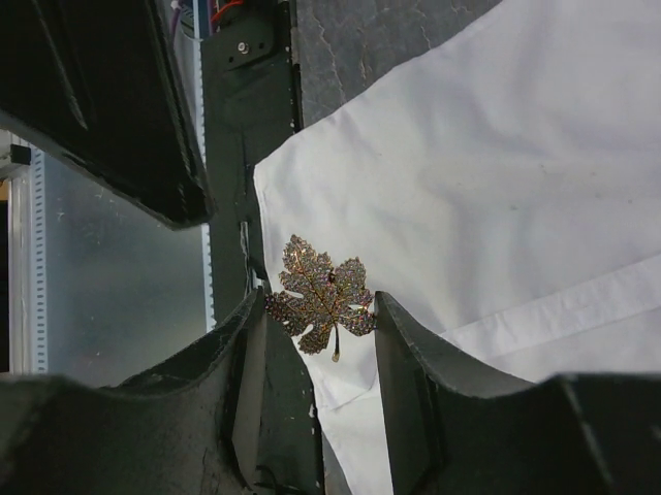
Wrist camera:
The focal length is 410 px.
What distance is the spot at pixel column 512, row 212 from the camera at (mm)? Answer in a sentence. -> The distance from the camera to the spot at pixel column 512, row 212 is 276 millimeters.
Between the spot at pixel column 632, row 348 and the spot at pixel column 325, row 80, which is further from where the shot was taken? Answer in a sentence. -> Of the spot at pixel column 325, row 80 and the spot at pixel column 632, row 348, the one with the larger depth is the spot at pixel column 325, row 80.
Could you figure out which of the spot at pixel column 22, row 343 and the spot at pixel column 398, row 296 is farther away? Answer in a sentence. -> Ranking the spot at pixel column 22, row 343 and the spot at pixel column 398, row 296 by depth, the farther comes out as the spot at pixel column 22, row 343.
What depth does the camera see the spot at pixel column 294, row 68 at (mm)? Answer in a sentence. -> The spot at pixel column 294, row 68 has a depth from the camera of 382 millimeters.
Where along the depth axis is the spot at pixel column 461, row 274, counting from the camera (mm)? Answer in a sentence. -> Looking through the camera, the spot at pixel column 461, row 274 is about 292 millimeters away.
